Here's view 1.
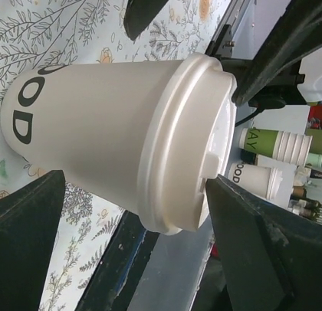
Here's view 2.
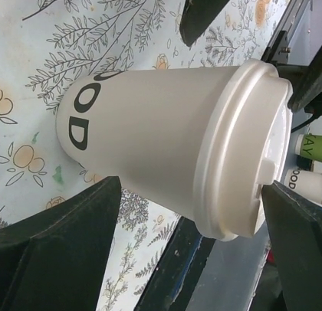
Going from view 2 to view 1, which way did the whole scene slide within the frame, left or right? left
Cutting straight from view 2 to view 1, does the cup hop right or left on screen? left
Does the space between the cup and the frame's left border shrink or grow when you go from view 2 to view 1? shrink
